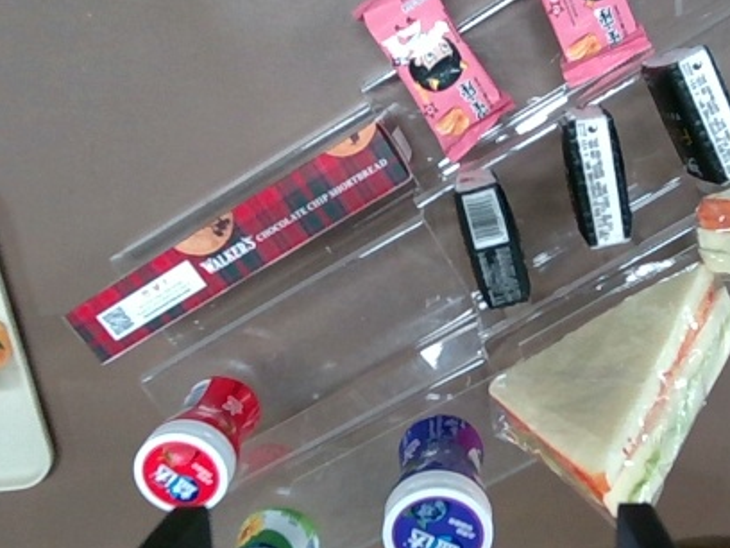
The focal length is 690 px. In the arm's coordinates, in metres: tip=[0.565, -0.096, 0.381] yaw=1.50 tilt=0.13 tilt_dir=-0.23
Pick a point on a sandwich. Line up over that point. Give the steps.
Sandwich: pixel (605, 405)
Going straight down, the gripper lands at: (463, 212)
Gap right in the image ≈ 0.071 m
Gap up in the image ≈ -0.055 m
Image right, in the arm's axes = (cos(yaw), sin(yaw)) = (cos(1.50), sin(1.50)) = (0.071, 0.997)
Image up, in the arm's axes = (-sin(yaw), cos(yaw)) = (-0.997, 0.071)
Move = gap right * image right + gap up * image up = 0.071 * (0.071, 0.997) + (-0.055) * (-0.997, 0.071) = (0.060, 0.067) m
Goal = tip + move = (0.565, -0.096) + (0.060, 0.067) = (0.625, -0.029) m
Distance to move = sqrt(0.060^2 + 0.067^2) = 0.090 m
Already lined up (within 0.02 m)? 0.090 >= 0.02, so no
